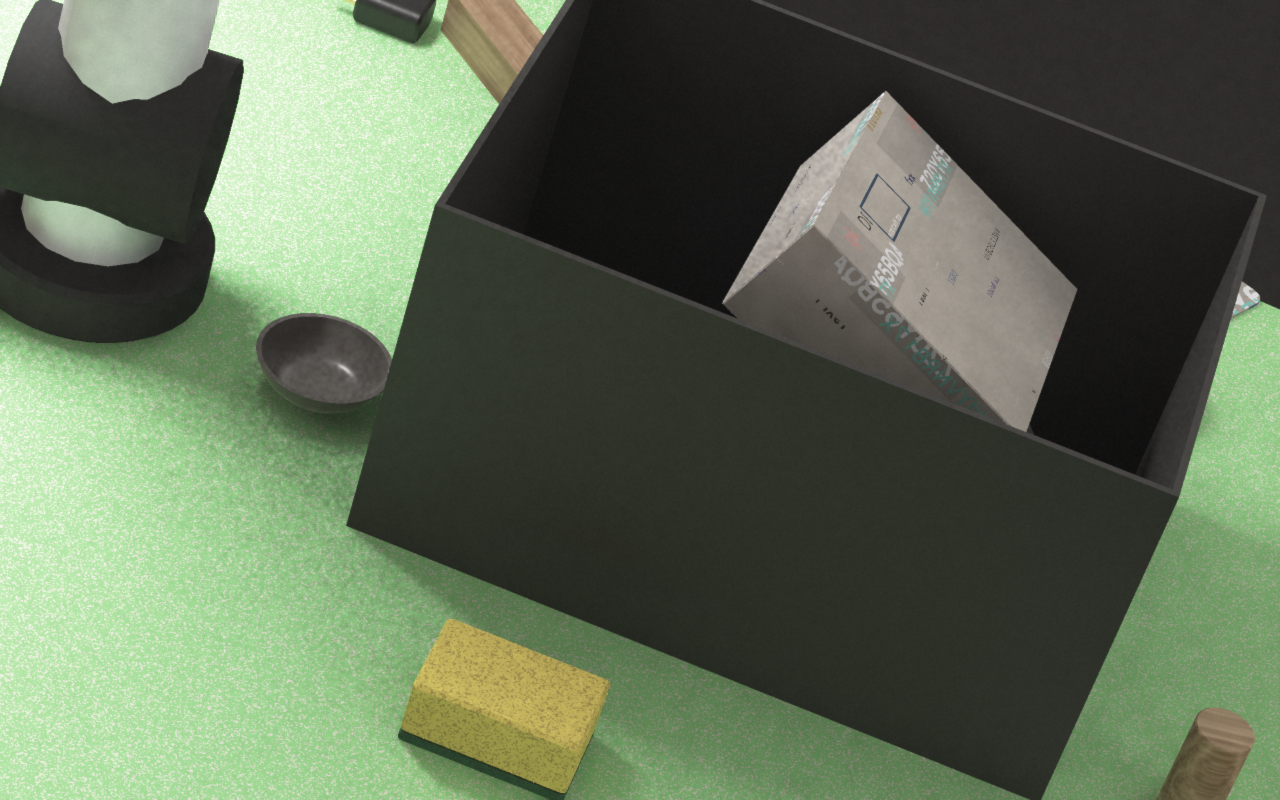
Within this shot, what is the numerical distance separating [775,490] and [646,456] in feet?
0.228

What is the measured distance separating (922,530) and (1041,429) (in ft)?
1.065

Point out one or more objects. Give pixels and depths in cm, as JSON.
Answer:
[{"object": "sponge", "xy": [503, 710], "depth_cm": 188.6}, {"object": "bowl", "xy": [322, 362], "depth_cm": 212.1}]

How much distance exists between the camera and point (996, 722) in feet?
6.475

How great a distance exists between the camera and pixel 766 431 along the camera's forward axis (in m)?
1.912

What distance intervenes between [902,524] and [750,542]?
85 mm

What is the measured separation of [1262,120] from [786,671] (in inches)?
94.57

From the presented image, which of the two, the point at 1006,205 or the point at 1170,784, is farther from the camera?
the point at 1006,205

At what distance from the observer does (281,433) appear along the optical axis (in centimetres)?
207.1

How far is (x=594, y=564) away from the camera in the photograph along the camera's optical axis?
6.533 ft

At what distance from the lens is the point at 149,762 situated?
1852 millimetres

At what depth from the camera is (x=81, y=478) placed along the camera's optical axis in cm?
200.0

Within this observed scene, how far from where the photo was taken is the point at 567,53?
2131 millimetres

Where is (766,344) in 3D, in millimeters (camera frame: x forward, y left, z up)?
(1882, -63, 28)

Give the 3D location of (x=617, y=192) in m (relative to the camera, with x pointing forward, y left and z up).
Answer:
(2.217, 0.013, 0.123)

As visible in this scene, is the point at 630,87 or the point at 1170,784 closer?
the point at 1170,784

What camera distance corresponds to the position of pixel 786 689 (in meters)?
2.002
